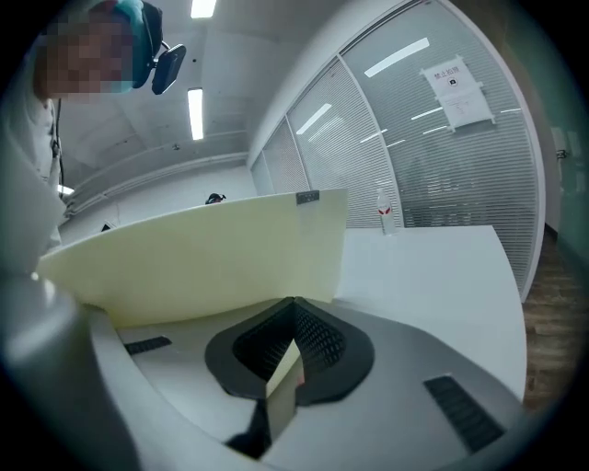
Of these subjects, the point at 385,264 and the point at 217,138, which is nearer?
the point at 385,264

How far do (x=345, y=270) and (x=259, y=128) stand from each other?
9.884 feet

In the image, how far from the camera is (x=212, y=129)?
2461mm

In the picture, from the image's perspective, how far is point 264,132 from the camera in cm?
223.3

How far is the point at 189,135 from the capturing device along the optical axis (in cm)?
233.8

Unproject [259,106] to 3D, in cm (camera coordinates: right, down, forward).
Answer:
(-68.1, -239.6, 204.2)

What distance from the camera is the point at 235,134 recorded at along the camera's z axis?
290.1 cm

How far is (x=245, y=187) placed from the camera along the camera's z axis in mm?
3523

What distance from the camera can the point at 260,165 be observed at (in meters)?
2.862

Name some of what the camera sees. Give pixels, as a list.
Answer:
- raised cover (202, 261)

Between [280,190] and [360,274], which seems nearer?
[360,274]

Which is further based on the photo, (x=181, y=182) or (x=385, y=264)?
(x=181, y=182)

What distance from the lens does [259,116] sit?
2.193 meters

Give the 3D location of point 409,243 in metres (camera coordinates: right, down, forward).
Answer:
(0.436, 0.039, 0.451)

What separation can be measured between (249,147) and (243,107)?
94.5cm

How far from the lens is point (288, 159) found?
1978 mm

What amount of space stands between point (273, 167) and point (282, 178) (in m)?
0.342

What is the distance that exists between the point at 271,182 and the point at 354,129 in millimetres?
1944
